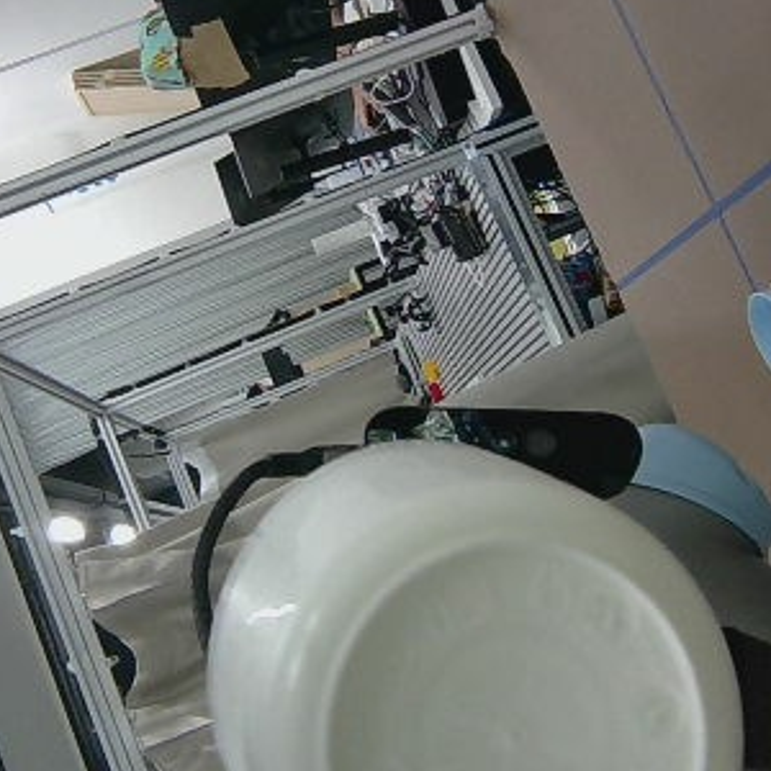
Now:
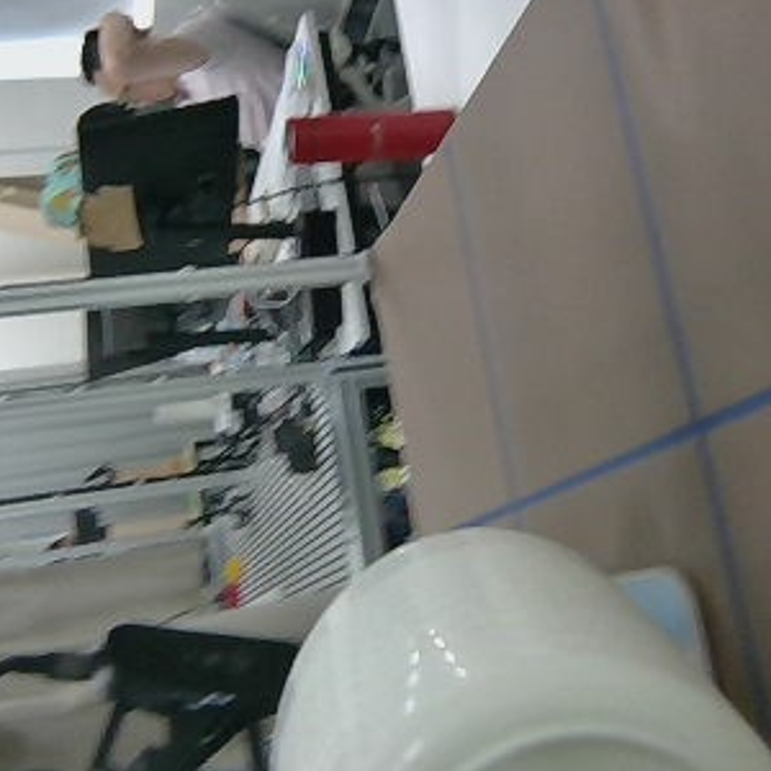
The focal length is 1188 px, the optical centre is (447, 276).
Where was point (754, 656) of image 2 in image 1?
out of view
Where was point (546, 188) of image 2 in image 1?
out of view
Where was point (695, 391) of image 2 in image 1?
out of view
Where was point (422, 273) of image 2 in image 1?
out of view
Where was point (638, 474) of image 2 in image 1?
out of view
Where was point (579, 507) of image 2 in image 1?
out of view
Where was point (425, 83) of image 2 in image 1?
out of view
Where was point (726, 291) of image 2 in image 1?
out of view
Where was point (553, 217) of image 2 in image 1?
out of view
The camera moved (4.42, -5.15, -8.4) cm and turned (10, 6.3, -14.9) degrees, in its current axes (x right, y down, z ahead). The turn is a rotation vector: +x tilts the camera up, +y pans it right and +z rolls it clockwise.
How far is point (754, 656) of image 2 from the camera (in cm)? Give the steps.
Same point in image 1: out of view, so can't triangulate
Estimated depth ≈ 78.6 cm
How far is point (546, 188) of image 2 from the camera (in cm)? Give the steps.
Same point in image 1: out of view, so can't triangulate
Estimated depth ≈ 104.4 cm
